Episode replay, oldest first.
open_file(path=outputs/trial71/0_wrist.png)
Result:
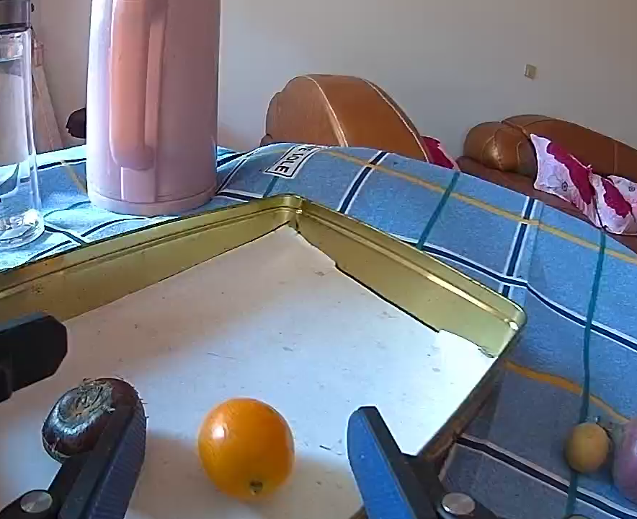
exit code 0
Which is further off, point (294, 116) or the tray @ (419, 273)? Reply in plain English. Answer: When point (294, 116) and the tray @ (419, 273) are compared by camera distance, the farther is point (294, 116).
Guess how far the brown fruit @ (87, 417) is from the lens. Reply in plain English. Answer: The camera's distance to the brown fruit @ (87, 417) comes out to 140 mm.
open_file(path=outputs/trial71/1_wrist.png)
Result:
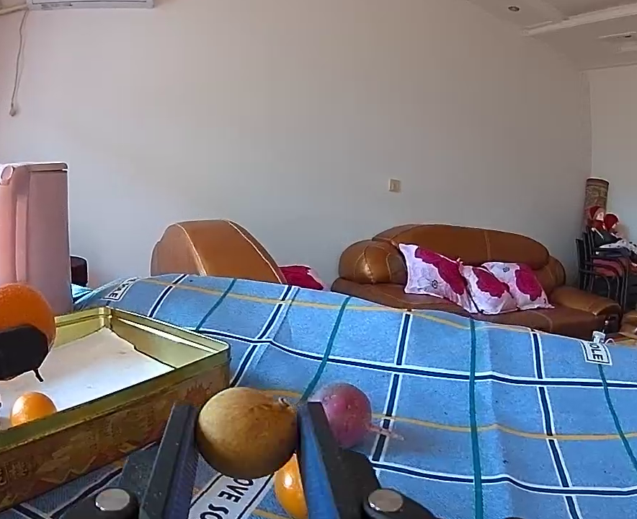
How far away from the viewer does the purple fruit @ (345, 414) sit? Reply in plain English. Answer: The distance between the lens and the purple fruit @ (345, 414) is 301 mm.
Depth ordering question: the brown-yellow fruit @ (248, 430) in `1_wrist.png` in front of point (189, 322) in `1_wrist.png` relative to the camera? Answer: Yes
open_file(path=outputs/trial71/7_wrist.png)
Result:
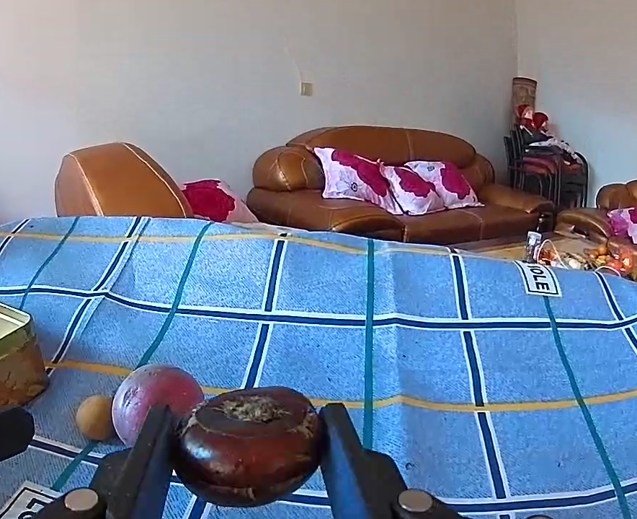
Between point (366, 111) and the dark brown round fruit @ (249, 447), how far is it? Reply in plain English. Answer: The distance from the dark brown round fruit @ (249, 447) to point (366, 111) is 3251 mm.
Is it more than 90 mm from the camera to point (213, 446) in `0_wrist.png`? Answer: Yes
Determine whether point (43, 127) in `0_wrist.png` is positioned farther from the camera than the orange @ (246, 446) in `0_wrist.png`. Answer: Yes
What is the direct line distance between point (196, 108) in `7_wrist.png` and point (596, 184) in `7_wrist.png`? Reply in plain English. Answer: The distance separating point (196, 108) in `7_wrist.png` and point (596, 184) in `7_wrist.png` is roughly 3406 mm.
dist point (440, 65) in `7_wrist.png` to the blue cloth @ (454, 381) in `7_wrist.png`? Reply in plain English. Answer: Point (440, 65) in `7_wrist.png` and the blue cloth @ (454, 381) in `7_wrist.png` sit about 3673 mm from each other.
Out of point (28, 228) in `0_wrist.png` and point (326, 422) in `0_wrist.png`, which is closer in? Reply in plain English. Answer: Of point (28, 228) in `0_wrist.png` and point (326, 422) in `0_wrist.png`, nearest the camera position is point (326, 422) in `0_wrist.png`.
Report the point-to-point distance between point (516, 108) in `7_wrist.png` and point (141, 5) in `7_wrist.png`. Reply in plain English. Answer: The direct distance between point (516, 108) in `7_wrist.png` and point (141, 5) in `7_wrist.png` works out to 3451 mm.
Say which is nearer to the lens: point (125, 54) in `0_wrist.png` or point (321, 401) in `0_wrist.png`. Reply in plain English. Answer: Between point (125, 54) in `0_wrist.png` and point (321, 401) in `0_wrist.png`, the one closer to the camera is point (321, 401) in `0_wrist.png`.
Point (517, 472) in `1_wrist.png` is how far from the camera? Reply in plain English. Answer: Point (517, 472) in `1_wrist.png` has a depth from the camera of 279 mm.
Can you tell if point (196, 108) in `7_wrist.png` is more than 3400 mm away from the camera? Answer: No
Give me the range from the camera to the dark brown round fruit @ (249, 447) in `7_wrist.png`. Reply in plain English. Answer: From the lens, the dark brown round fruit @ (249, 447) in `7_wrist.png` is about 92 mm away.
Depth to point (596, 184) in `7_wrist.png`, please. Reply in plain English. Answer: Point (596, 184) in `7_wrist.png` lies at roughly 3437 mm from the camera.
